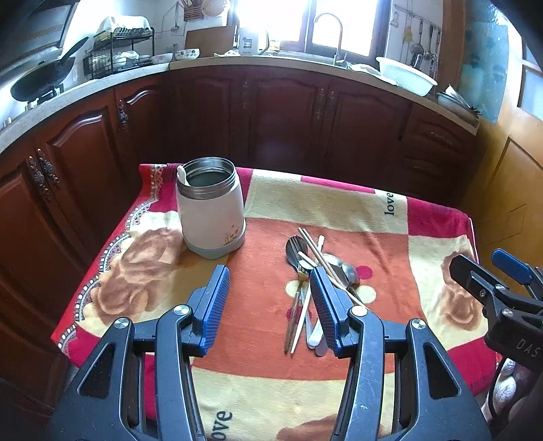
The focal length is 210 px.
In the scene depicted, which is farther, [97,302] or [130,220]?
[130,220]

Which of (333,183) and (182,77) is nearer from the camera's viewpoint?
(333,183)

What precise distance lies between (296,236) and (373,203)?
0.182m

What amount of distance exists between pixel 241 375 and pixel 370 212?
35.8 centimetres

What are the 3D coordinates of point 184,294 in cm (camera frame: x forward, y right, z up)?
(26.7, -11.9, -10.2)

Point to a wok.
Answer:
[44,78]

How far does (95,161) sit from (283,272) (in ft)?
2.529

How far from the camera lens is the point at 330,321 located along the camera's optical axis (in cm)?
8.0

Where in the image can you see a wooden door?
[509,169]

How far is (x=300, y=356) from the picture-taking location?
220 mm

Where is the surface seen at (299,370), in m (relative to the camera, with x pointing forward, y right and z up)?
(0.206, 0.037, -0.180)

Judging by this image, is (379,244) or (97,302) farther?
(379,244)

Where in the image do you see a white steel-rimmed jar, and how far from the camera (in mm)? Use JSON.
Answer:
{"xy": [210, 207], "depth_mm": 256}

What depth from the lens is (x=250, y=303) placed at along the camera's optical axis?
0.888 feet

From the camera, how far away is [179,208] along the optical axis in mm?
271

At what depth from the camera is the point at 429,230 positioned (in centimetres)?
36.8

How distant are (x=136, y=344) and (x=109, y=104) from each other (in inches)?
34.35

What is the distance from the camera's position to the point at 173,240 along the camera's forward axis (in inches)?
13.15

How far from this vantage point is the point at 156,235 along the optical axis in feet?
1.113

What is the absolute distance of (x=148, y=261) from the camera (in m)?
0.299

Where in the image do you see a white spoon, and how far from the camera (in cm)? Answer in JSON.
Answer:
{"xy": [182, 174], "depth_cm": 24.2}
